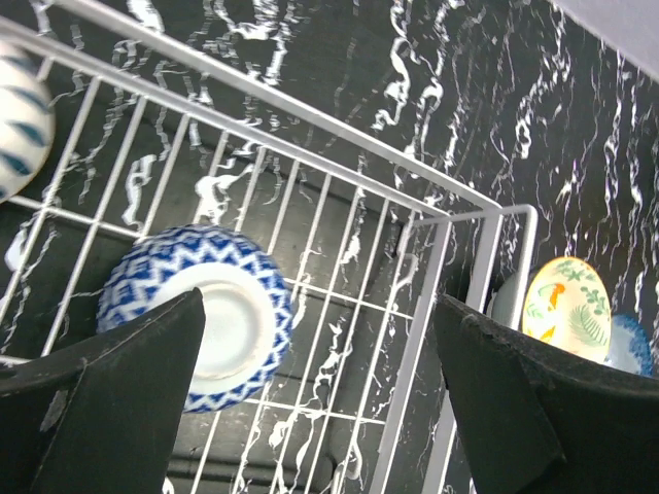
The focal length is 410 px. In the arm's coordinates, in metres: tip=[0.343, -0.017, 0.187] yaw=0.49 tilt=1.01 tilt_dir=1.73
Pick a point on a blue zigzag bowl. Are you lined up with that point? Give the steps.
Blue zigzag bowl: pixel (209, 257)
Spot straight below the gripper: (257, 292)
Error right in the image ≈ -0.023 m
Error up in the image ≈ 0.018 m
Image right, in the arm's axes = (cos(yaw), sin(yaw)) = (cos(0.49), sin(0.49)) = (0.882, 0.471)
Image up, in the arm's axes = (-sin(yaw), cos(yaw)) = (-0.471, 0.882)
Move = error right · image right + error up · image up = -0.023 · (0.882, 0.471) + 0.018 · (-0.471, 0.882) = (-0.029, 0.005) m
Goal = tip + move = (0.343, -0.017) + (-0.029, 0.005) = (0.314, -0.012) m
Distance to move = √((-0.029)² + 0.005²) = 0.029 m
Lined up (within 0.02 m)? 0.029 ≥ 0.02, so no
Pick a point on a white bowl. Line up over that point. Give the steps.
White bowl: pixel (26, 115)
Spot straight below the gripper: (257, 292)
Error right in the image ≈ -0.110 m
Error up in the image ≈ 0.087 m
Image right, in the arm's axes = (cos(yaw), sin(yaw)) = (cos(0.49), sin(0.49)) = (0.882, 0.471)
Image up, in the arm's axes = (-sin(yaw), cos(yaw)) = (-0.471, 0.882)
Move = error right · image right + error up · image up = -0.110 · (0.882, 0.471) + 0.087 · (-0.471, 0.882) = (-0.138, 0.025) m
Goal = tip + move = (0.343, -0.017) + (-0.138, 0.025) = (0.205, 0.008) m
Distance to move = √((-0.138)² + 0.025²) = 0.140 m
Already lined up (within 0.02 m)? 0.140 ≥ 0.02, so no
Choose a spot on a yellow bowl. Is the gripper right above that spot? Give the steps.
Yellow bowl: pixel (566, 314)
Spot straight below the gripper: (257, 292)
Error right in the image ≈ 0.336 m
Error up in the image ≈ -0.032 m
Image right, in the arm's axes = (cos(yaw), sin(yaw)) = (cos(0.49), sin(0.49)) = (0.882, 0.471)
Image up, in the arm's axes = (-sin(yaw), cos(yaw)) = (-0.471, 0.882)
Move = error right · image right + error up · image up = 0.336 · (0.882, 0.471) + (-0.032) · (-0.471, 0.882) = (0.311, 0.130) m
Goal = tip + move = (0.343, -0.017) + (0.311, 0.130) = (0.654, 0.113) m
Distance to move = √(0.311² + 0.130²) = 0.337 m
Lined up (within 0.02 m)? 0.337 ≥ 0.02, so no
